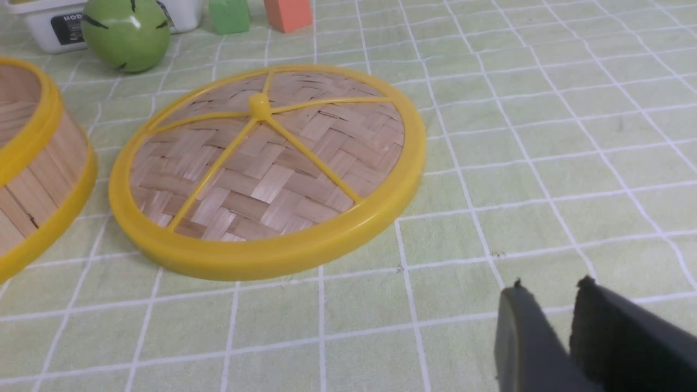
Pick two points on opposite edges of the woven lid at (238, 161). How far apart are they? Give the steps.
Physical size: about 19.1 cm
Edge pixels: (130, 185), (403, 126)
Size in pixels = sqrt((403 - 130)^2 + (185 - 126)^2) = 279 px
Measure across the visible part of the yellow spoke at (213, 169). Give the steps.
Physical size: about 9.4 cm
Edge pixels: (167, 230), (253, 118)
Size in pixels = sqrt((253 - 167)^2 + (230 - 118)^2) = 141 px
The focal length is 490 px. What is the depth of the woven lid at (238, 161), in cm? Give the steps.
Depth = focal length * physical size / size in pixels = 490 * 19.1 / 279 = 33.5 cm
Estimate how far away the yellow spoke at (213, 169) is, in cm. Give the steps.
Depth = focal length * physical size / size in pixels = 490 * 9.4 / 141 = 32.7 cm
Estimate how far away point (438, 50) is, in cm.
46.7
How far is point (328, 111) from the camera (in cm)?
35.3
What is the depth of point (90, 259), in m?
0.32
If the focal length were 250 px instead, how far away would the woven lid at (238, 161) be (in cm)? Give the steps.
Depth = focal length * physical size / size in pixels = 250 * 19.1 / 279 = 17.1 cm
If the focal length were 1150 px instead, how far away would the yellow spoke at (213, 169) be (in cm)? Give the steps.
Depth = focal length * physical size / size in pixels = 1150 * 9.4 / 141 = 76.7 cm
